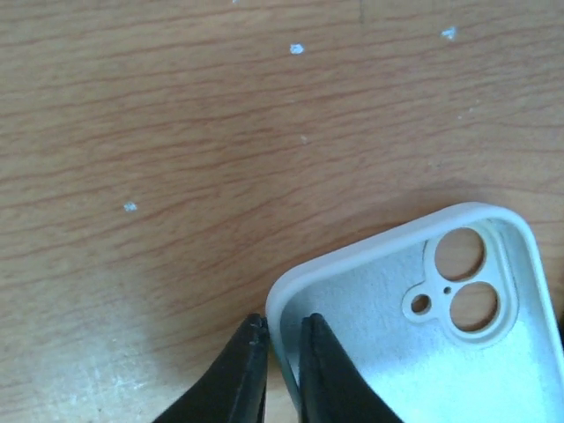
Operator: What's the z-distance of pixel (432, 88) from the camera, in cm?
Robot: 9
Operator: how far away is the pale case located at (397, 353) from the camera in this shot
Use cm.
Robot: 10
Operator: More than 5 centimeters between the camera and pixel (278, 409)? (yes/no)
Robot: Yes.
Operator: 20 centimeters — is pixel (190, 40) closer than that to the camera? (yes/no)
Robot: Yes.
